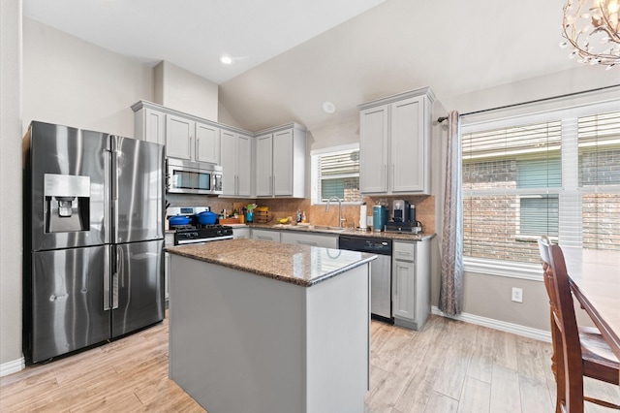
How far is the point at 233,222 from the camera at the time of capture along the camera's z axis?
14.7 feet

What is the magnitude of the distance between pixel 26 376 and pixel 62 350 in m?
0.24

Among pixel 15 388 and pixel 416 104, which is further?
pixel 416 104

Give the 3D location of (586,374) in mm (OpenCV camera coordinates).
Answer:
(1217, 740, 1191)

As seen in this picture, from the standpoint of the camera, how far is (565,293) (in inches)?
41.5

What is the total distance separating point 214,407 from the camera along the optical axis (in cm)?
158

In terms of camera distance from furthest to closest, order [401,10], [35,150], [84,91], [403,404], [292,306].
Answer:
[84,91] → [401,10] → [35,150] → [403,404] → [292,306]

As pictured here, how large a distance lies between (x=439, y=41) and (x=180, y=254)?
120 inches

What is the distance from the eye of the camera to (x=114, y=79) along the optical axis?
3422 mm

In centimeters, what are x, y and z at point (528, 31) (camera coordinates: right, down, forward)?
(191, -153, 237)

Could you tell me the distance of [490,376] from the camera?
1992 mm

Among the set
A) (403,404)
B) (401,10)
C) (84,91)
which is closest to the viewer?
(403,404)

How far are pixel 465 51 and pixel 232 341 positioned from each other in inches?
127

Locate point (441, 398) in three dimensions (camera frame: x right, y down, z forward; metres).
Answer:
(0.86, 1.26, 1.77)

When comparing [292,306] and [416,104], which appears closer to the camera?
[292,306]

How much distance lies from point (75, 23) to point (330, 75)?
2873 millimetres

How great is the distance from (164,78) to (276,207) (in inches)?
97.8

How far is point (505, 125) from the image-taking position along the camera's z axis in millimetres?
2846

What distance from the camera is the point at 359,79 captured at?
3359 mm

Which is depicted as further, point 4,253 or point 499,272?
point 499,272

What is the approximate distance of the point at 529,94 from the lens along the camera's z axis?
2656 millimetres

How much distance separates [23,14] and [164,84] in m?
1.34

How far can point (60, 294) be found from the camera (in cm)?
221
